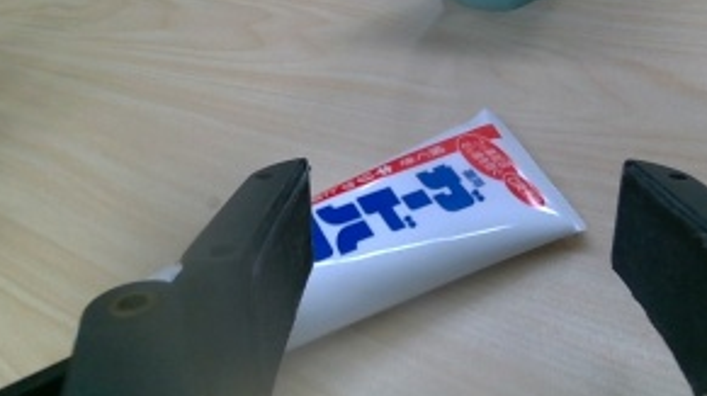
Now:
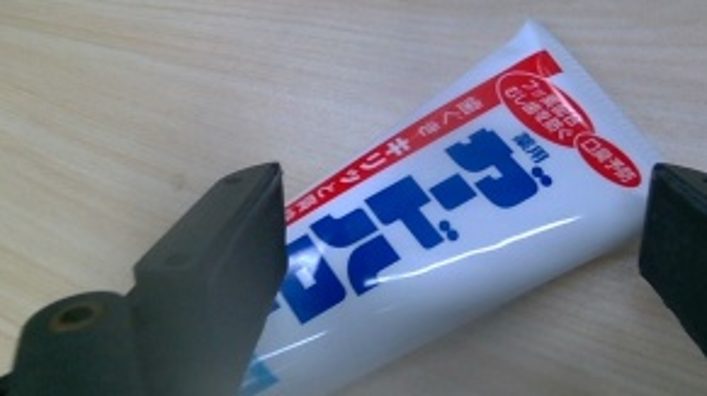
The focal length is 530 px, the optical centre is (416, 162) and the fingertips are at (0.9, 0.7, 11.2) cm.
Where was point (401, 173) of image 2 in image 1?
[383, 185]
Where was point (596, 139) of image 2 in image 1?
[517, 177]
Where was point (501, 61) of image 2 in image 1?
[462, 129]
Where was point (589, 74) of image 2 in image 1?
[520, 143]
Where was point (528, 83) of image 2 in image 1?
[477, 141]
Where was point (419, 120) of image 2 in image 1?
[401, 156]
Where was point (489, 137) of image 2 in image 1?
[446, 169]
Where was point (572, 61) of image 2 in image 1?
[509, 134]
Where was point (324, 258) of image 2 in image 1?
[321, 230]
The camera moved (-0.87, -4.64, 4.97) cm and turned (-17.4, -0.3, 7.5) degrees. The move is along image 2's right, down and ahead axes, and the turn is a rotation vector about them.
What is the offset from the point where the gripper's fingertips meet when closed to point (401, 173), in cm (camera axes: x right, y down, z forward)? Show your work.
Same point in image 1: (383, 185)
Lens distortion: small
Without the rotation = (383, 185) rotated by (17.4, 0.3, -7.5) degrees = (377, 25)
Parallax in y = 25 - 173 = -148 px
Pixels from centre = 25 - 162 = -137 px
Depth = (focal length * move down - pixels from centre * move ahead) / parallax = (530 * (-4.64) - (-137) * 4.97) / (-148) = (-2459.2 - (-680.89)) / (-148) = -1778.31 / (-148) = 12.0 cm
Right of the camera = (x - centre x) * depth / focal length = (401 - 416) * 12.0 / 530 = -0.3 cm
Down from the camera = (y - centre y) * depth / focal length = (173 - 162) * 12.0 / 530 = 0.2 cm
Offset = (right, down, depth) - fingertips = (-0.3, 0.2, 12.0) - (0.9, 0.7, 11.2) = (-1.2, -0.5, 0.8) cm
Would the fingertips close on that exact spot? maybe
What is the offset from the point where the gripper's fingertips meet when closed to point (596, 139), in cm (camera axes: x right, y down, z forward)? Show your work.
Same point in image 1: (517, 177)
Lens distortion: small
Without the rotation = (517, 177) rotated by (17.4, 0.3, -7.5) degrees = (515, -2)
Parallax in y = -2 - 139 = -141 px
Pixels from centre = -2 - 162 = -164 px
Depth = (focal length * move down - pixels from centre * move ahead) / parallax = (530 * (-4.64) - (-164) * 4.97) / (-141) = (-2459.2 - (-815.08)) / (-141) = -1644.12 / (-141) = 11.7 cm
Right of the camera = (x - centre x) * depth / focal length = (596 - 416) * 11.7 / 530 = 4.0 cm
Down from the camera = (y - centre y) * depth / focal length = (139 - 162) * 11.7 / 530 = -0.5 cm
Offset = (right, down, depth) - fingertips = (4.0, -0.5, 11.7) - (0.9, 0.7, 11.2) = (3.1, -1.2, 0.5) cm
Would the fingertips close on that exact spot? maybe
